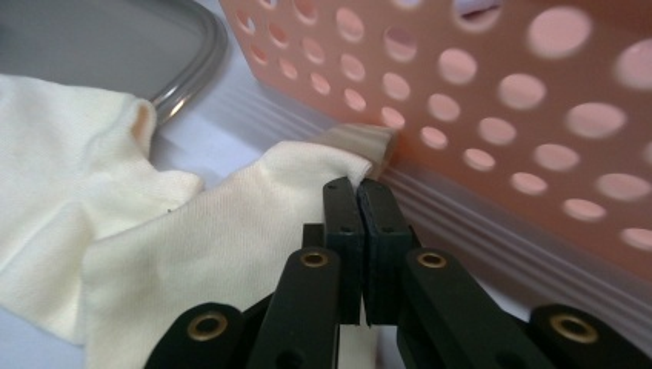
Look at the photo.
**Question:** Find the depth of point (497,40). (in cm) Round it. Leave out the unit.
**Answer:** 7

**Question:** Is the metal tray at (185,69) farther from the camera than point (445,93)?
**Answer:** yes

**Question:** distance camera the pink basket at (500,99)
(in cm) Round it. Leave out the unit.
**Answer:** 8

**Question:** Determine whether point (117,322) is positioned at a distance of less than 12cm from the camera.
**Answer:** yes

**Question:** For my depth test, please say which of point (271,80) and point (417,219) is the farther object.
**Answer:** point (271,80)

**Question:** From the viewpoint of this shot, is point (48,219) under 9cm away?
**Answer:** no

